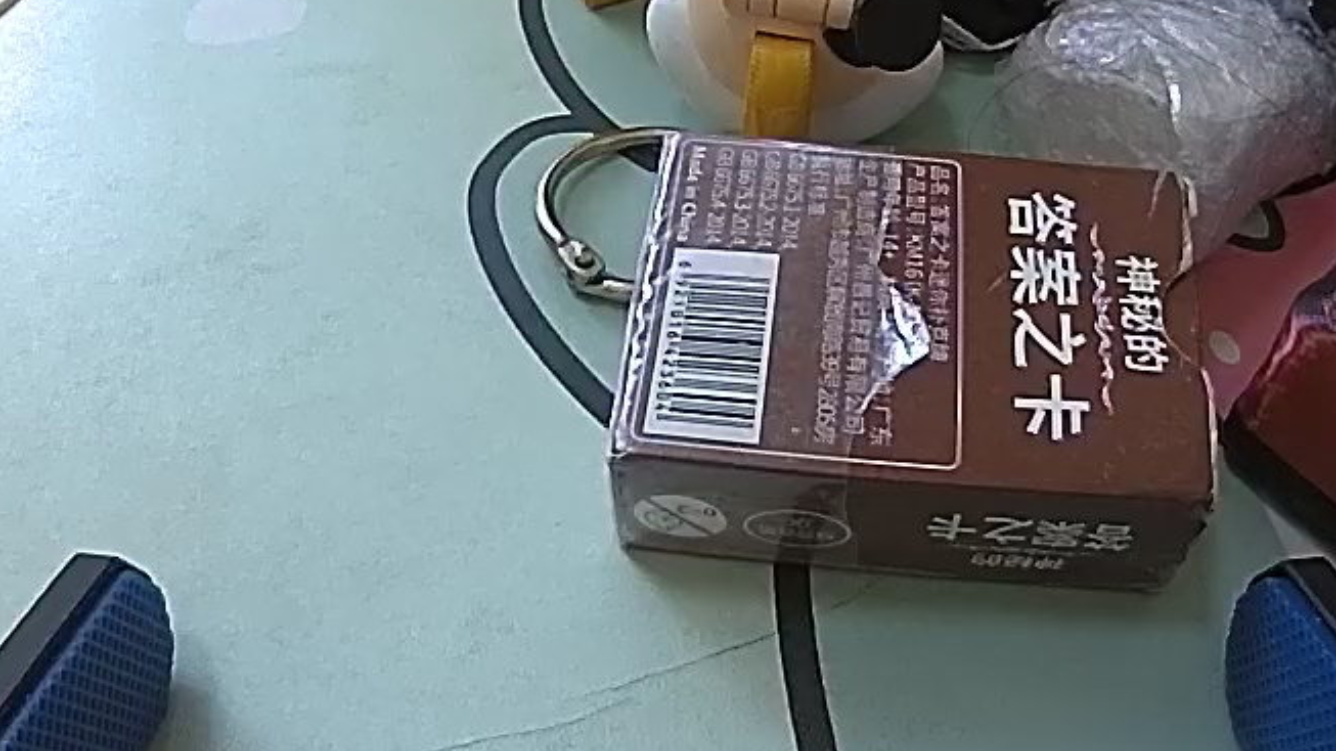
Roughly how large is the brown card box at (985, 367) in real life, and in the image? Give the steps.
Real span ~ 5.2 cm
Opposite edges: (627, 341), (1202, 384)
Span in pixels = sqrt((1202 - 627)**2 + (384 - 341)**2) = 577 px
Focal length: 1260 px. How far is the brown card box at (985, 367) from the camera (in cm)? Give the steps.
Distance = focal length * real span / span in pixels = 1260 * 5.2 / 577 = 11.4 cm
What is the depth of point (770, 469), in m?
0.104
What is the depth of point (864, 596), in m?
0.115
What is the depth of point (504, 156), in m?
0.157
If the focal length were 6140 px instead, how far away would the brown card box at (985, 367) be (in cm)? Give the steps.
Distance = focal length * real span / span in pixels = 6140 * 5.2 / 577 = 55.3 cm
